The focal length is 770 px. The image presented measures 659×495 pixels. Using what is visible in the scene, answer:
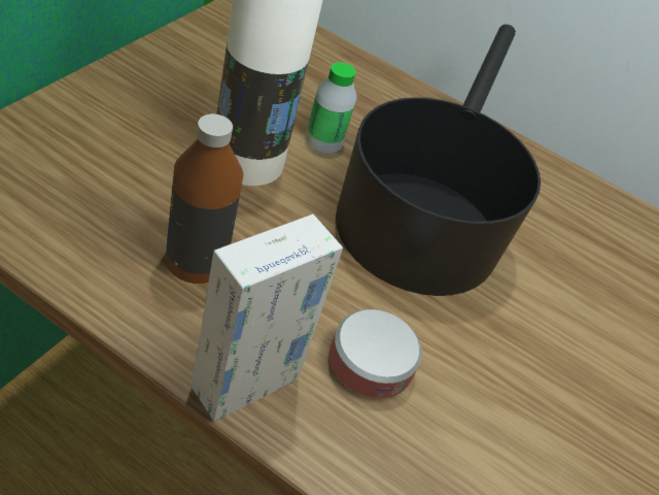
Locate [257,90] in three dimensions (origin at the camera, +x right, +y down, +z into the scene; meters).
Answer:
(-0.074, -0.162, 0.793)

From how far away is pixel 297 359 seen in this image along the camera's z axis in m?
0.686

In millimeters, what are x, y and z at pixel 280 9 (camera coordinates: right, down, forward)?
(-46, -225, 728)

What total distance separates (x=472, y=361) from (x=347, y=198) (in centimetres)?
21.4

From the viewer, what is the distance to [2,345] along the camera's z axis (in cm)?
131.2

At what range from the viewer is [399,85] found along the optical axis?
109.9cm

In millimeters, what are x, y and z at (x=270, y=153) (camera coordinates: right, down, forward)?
(-66, -106, 861)

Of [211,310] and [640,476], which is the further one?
[640,476]

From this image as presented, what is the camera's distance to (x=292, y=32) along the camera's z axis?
75.0cm

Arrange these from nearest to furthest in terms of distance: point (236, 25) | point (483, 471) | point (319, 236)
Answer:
1. point (319, 236)
2. point (483, 471)
3. point (236, 25)

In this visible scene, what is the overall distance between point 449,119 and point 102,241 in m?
0.416

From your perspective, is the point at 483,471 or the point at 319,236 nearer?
the point at 319,236

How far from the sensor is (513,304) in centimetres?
85.1

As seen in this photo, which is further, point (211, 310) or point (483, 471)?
point (483, 471)

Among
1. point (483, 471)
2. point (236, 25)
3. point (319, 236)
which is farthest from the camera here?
point (236, 25)

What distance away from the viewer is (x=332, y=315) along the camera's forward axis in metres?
0.784

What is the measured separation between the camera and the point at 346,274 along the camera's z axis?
82.6cm

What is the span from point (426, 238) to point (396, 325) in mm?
92

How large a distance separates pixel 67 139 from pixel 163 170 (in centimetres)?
11.7

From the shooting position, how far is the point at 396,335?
73.9 cm

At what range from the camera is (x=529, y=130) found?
125.8cm

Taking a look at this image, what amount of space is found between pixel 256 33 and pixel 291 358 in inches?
12.46

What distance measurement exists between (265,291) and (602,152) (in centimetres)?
82.0
